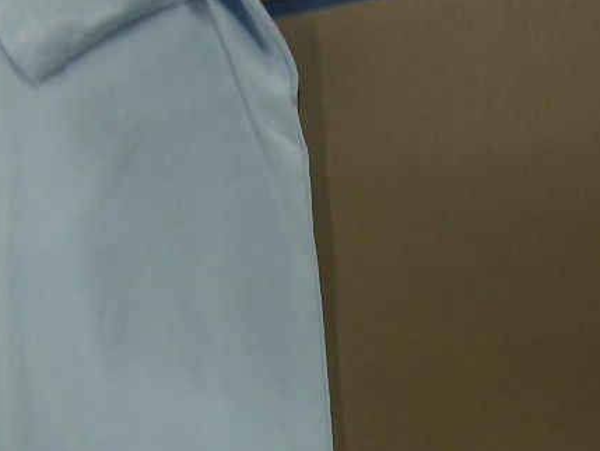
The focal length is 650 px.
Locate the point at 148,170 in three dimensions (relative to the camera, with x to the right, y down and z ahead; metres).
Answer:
(-0.066, -0.024, 0.292)

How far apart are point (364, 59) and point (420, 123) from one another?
0.123ft

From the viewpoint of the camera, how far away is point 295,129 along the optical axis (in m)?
0.28

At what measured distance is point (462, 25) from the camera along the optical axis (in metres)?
0.27

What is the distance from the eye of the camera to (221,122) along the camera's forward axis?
0.946 ft

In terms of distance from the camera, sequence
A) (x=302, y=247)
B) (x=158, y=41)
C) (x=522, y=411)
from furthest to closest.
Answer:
(x=158, y=41) → (x=302, y=247) → (x=522, y=411)

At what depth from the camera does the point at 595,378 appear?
0.24 m

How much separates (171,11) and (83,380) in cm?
16.7

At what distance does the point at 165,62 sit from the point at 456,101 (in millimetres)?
129

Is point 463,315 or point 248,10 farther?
point 248,10

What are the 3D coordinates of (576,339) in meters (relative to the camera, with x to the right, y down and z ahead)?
(0.109, 0.045, 0.246)

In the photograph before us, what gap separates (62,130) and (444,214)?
17.5 centimetres

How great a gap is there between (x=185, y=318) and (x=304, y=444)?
74 millimetres

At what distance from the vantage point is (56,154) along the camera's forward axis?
302mm

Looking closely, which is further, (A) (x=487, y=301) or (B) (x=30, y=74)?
(B) (x=30, y=74)

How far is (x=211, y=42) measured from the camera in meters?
0.29

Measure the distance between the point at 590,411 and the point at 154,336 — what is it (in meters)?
0.18

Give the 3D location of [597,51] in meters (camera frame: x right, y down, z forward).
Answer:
(0.120, -0.070, 0.258)

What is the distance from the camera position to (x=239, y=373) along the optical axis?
273 mm

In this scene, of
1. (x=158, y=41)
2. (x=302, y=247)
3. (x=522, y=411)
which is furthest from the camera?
(x=158, y=41)

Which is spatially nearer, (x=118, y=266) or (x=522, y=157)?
(x=522, y=157)

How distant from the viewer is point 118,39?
0.30m

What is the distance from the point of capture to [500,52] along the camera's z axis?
267mm
